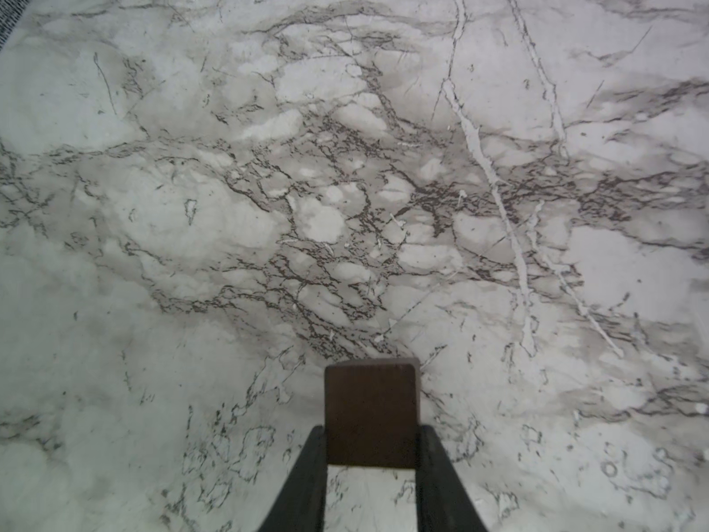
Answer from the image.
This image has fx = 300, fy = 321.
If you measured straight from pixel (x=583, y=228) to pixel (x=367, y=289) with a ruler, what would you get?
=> approx 0.116m
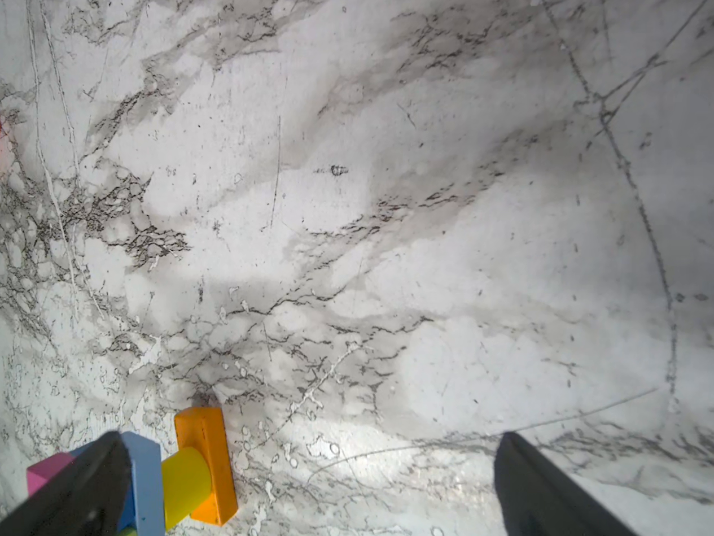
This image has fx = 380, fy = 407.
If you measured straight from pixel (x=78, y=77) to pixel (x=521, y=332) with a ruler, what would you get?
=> approx 0.342m
